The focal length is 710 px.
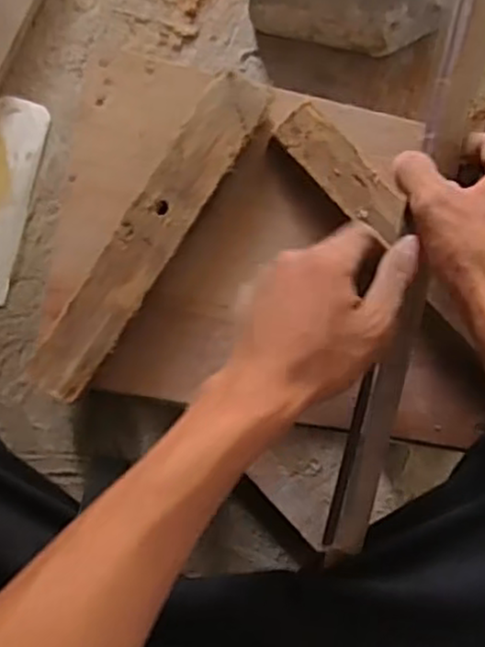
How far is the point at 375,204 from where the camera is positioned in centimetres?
48.0

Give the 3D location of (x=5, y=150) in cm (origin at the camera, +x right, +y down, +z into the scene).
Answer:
(-22.1, -15.8, 71.9)

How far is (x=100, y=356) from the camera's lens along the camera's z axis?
1.499ft

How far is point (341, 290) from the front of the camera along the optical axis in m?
0.385

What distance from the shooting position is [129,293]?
46.2 centimetres

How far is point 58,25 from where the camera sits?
742mm

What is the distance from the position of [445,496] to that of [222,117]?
0.284 m

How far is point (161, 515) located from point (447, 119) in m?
0.288

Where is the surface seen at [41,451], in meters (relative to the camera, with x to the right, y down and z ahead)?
(-0.189, 0.127, 0.682)

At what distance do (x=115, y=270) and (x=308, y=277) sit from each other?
0.443 feet

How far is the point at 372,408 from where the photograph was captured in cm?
41.6

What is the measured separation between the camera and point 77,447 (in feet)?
2.227

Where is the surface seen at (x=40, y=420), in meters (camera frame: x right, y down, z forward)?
(-0.190, 0.097, 0.686)

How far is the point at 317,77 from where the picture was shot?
0.759 m

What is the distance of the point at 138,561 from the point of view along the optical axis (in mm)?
319
